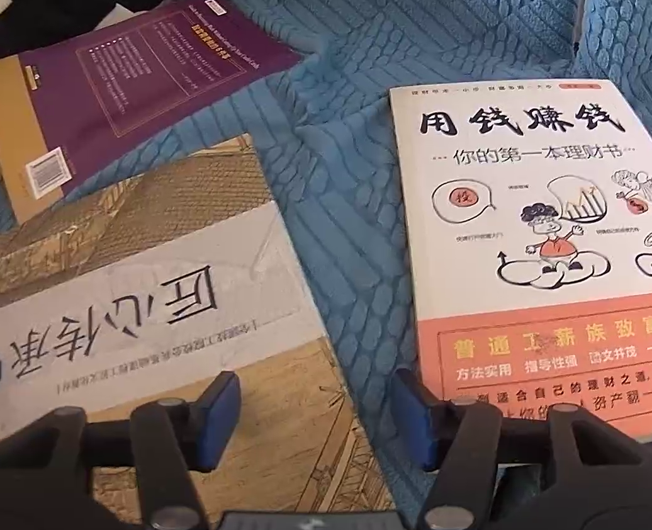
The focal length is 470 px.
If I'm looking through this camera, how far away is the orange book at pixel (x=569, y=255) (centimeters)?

18 centimeters

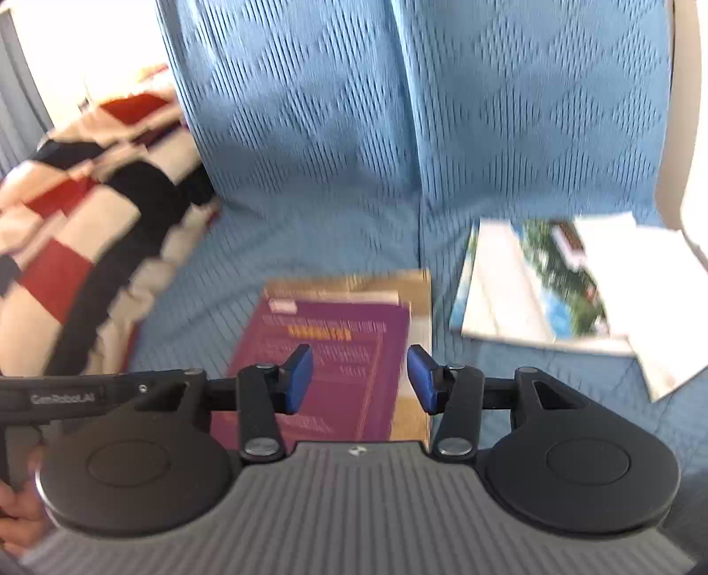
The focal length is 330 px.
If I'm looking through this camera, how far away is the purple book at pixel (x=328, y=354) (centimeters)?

28 centimeters

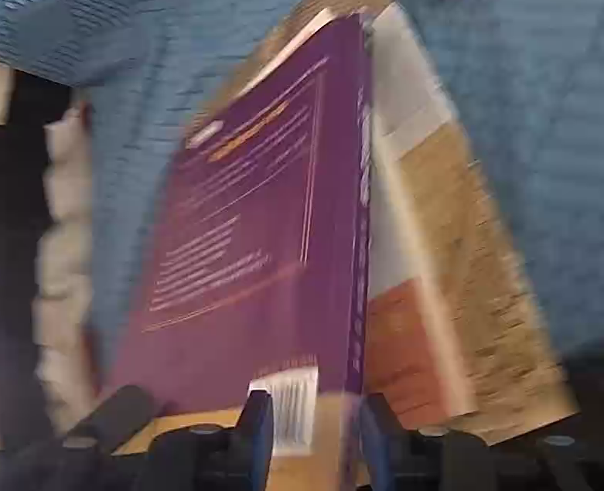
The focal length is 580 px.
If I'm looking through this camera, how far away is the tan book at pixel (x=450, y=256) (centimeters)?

21 centimeters

